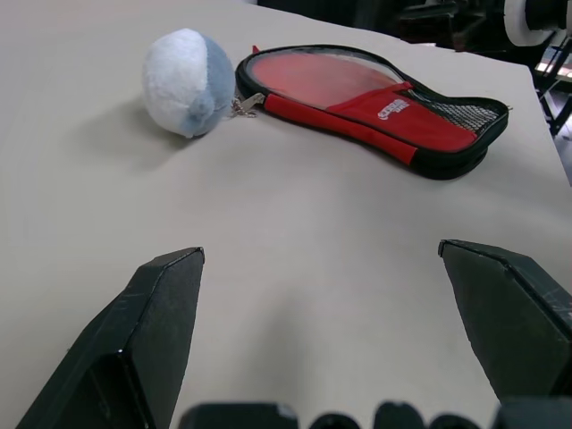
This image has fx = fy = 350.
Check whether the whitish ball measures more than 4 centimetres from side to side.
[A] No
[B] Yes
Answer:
B
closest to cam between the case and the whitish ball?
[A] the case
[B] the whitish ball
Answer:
B
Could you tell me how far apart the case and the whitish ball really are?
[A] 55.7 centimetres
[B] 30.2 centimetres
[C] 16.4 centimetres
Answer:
C
